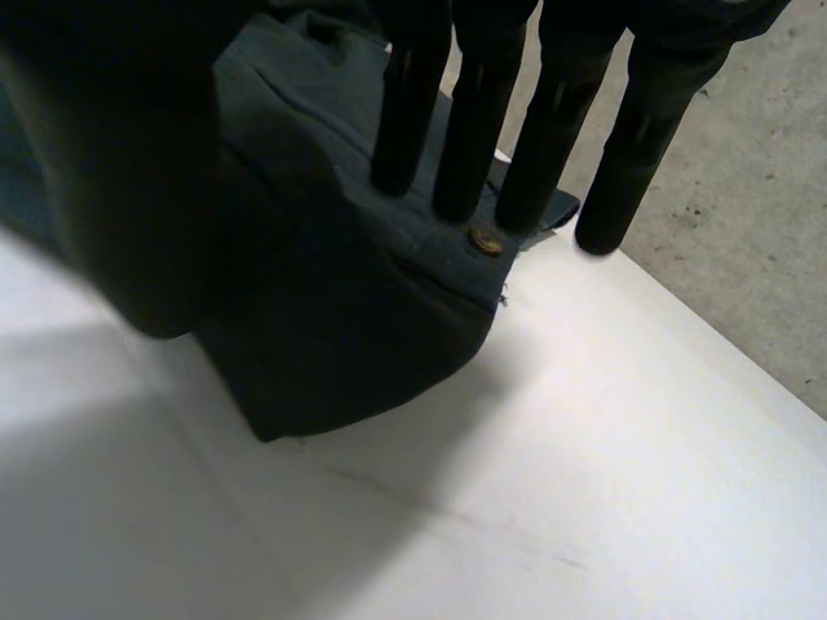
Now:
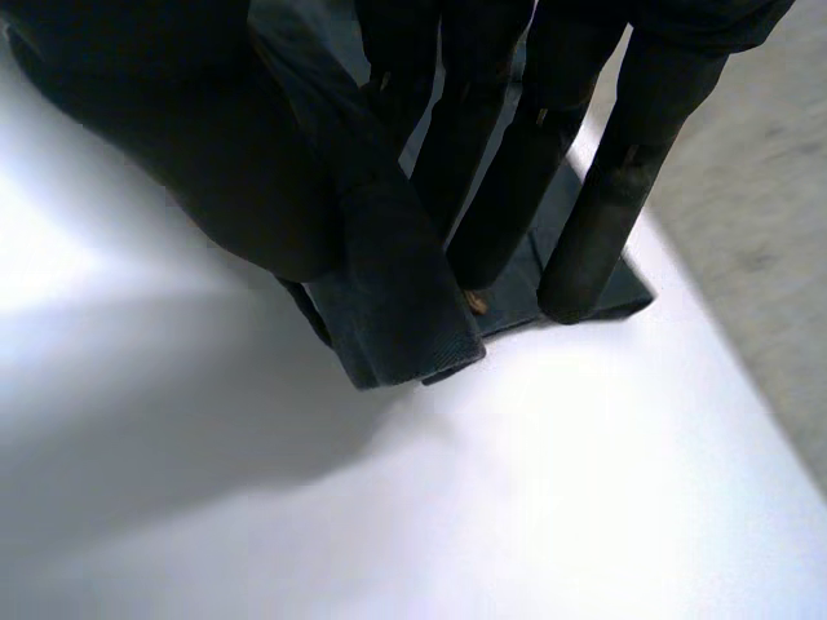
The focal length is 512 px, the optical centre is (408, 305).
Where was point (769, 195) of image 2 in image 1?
[679, 149]
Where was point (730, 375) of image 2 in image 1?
[714, 343]
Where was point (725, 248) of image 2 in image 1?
[656, 215]
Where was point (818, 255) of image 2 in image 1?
[750, 192]
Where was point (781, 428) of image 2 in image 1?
[783, 385]
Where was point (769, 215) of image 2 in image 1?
[687, 168]
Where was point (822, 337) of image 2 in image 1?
[787, 274]
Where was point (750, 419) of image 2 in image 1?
[754, 383]
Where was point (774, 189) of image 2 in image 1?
[682, 141]
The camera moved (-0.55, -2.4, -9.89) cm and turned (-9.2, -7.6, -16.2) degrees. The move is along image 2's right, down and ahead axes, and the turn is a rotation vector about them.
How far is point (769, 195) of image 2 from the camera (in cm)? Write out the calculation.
Same point in image 1: (679, 149)
Lens distortion: small
Without the rotation = (679, 149) rotated by (9.2, 7.6, 16.2) degrees = (843, 143)
Parallax in x = 843 - 769 = 74 px
Pixels from centre = 843 - 408 = 435 px
Depth = (focal length · move right - pixels from centre · move ahead) / parallax = (512 · (-0.55) - 435 · (-9.89)) / 74 = (-281.6 - (-4302.15)) / 74 = 4020.55 / 74 = 54.3 cm
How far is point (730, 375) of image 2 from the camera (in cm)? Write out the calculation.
Same point in image 1: (714, 343)
Lens distortion: small
Without the rotation = (714, 343) rotated by (9.2, 7.6, 16.2) degrees = (795, 362)
Parallax in x = 795 - 730 = 65 px
Pixels from centre = 795 - 408 = 387 px
Depth = (focal length · move right - pixels from centre · move ahead) / parallax = (512 · (-0.55) - 387 · (-9.89)) / 65 = (-281.6 - (-3827.43)) / 65 = 3545.83 / 65 = 54.6 cm
